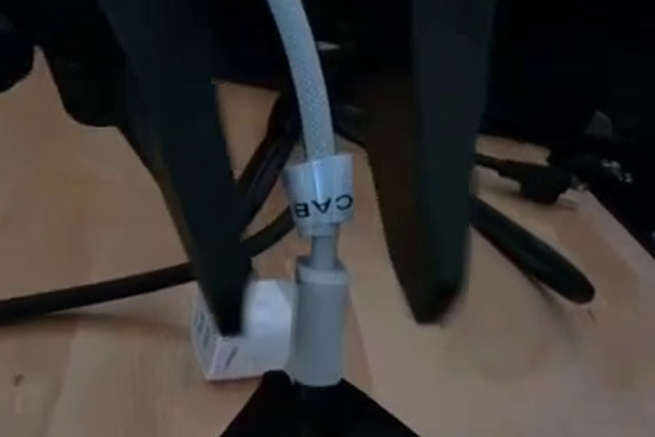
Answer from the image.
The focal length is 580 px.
Estimate the distance from the fingertips to the white plug seen at 314,373. Answer in centimetres. Reply in plain English.
approx 1.2 cm
